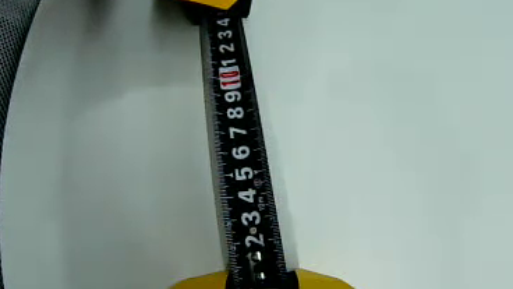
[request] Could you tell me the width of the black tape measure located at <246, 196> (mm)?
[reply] 23
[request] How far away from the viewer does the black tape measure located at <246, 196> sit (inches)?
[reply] 4.7
